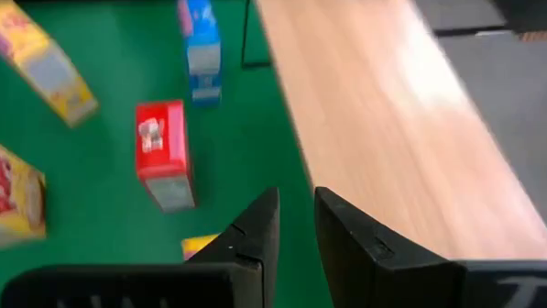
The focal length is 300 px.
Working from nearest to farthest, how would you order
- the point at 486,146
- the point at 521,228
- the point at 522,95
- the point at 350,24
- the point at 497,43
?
the point at 521,228, the point at 486,146, the point at 350,24, the point at 522,95, the point at 497,43

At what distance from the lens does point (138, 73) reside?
43.5cm

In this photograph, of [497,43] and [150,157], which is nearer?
[150,157]

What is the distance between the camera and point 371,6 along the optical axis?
35.2 cm

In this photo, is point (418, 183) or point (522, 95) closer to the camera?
point (418, 183)

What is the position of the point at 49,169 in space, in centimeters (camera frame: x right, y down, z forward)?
(-27.3, 1.8, 35.9)

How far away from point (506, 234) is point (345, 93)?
18.7 cm

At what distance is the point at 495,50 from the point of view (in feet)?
6.182

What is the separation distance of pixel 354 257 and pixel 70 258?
14.29 inches

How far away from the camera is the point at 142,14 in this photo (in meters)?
0.483

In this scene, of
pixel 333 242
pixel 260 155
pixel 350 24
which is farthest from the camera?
pixel 260 155

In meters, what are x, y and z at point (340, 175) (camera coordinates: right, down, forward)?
(0.057, 0.018, 0.252)

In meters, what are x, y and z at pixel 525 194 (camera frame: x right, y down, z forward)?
(0.235, 0.038, 0.272)

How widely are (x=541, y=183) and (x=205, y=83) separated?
183.6 centimetres

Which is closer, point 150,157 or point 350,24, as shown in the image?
point 150,157

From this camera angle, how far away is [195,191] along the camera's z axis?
370 mm

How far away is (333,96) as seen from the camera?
286mm

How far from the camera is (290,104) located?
0.274 m

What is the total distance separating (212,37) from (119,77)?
7.38 inches

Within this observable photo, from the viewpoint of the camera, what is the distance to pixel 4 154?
273mm

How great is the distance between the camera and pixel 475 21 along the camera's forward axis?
199.1 centimetres

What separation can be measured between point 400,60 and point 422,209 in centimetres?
16.7

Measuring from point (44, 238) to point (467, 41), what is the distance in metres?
2.324
